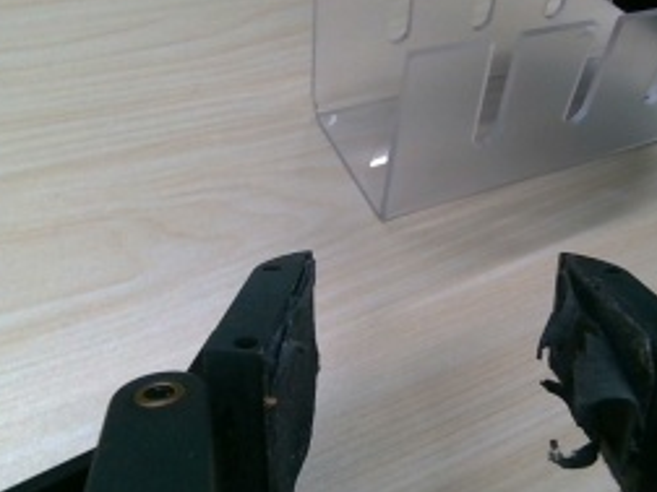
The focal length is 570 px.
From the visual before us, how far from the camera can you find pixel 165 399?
0.230ft

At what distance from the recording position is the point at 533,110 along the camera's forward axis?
7.32 inches

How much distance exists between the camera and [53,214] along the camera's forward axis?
203 millimetres

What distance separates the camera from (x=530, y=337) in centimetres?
17.6

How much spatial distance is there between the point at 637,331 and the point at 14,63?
0.873 feet

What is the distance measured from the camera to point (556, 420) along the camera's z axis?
6.22 inches

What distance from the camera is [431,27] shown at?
224 mm

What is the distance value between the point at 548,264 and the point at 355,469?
3.97 inches

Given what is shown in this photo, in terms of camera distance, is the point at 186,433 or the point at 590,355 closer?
the point at 186,433

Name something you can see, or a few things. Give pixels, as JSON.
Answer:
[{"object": "clear rack", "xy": [514, 87]}]

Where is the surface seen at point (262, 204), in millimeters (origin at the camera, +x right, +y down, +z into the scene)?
(-23, -15, 209)

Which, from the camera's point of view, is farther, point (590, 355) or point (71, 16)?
point (71, 16)

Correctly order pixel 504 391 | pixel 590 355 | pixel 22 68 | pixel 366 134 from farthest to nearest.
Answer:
pixel 22 68
pixel 366 134
pixel 504 391
pixel 590 355

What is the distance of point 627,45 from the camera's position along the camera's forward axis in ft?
0.587

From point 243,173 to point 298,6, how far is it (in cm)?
12.3

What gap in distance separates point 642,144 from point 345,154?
0.130 m

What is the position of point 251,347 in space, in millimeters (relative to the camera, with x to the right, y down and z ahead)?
(-10, 14, 77)

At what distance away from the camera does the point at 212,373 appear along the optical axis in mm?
75
